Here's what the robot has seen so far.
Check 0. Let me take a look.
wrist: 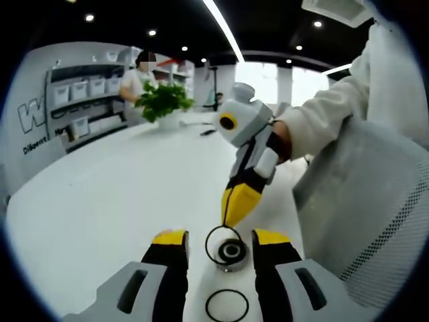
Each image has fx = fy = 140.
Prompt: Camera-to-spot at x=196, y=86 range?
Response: around 176 in

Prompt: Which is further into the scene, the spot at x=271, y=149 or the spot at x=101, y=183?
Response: the spot at x=101, y=183

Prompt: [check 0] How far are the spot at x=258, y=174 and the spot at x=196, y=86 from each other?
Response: around 205 in

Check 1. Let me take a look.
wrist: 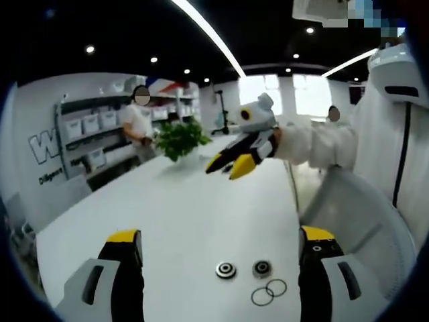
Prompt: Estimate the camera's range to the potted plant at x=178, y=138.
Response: around 33 in

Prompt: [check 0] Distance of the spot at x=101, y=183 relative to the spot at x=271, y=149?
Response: around 16 in

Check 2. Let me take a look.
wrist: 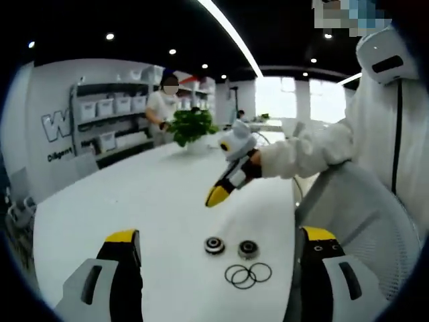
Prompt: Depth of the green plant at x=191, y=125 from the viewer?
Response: around 34 in

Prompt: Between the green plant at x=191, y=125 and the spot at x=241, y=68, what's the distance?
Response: around 180 in

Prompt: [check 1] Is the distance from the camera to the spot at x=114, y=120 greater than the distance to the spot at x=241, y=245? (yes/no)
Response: yes

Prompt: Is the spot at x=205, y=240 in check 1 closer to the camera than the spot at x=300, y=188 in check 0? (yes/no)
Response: no

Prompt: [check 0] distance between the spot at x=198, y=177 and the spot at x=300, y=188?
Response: around 9 in

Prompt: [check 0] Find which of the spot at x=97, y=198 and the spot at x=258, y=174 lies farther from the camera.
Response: the spot at x=97, y=198

